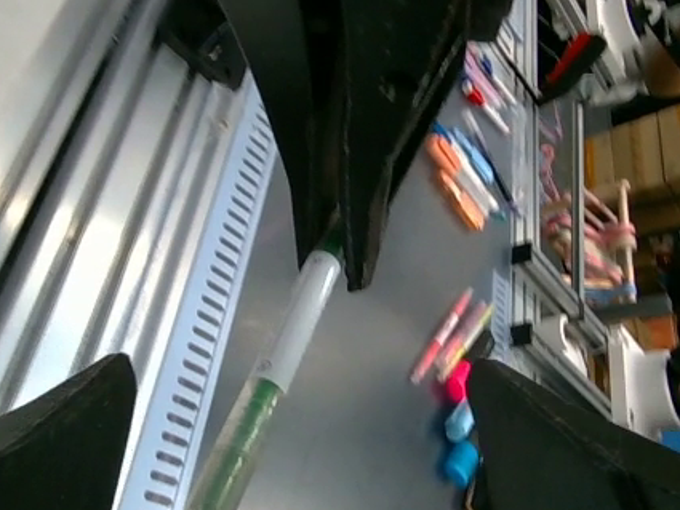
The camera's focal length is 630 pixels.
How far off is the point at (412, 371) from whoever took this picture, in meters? 0.541 meters
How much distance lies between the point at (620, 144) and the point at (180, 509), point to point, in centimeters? 413.8 centimeters
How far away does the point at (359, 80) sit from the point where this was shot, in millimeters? 136 millimeters
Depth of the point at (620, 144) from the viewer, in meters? 3.959 meters
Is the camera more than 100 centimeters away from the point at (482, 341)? nope
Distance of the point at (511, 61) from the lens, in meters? 0.940 meters
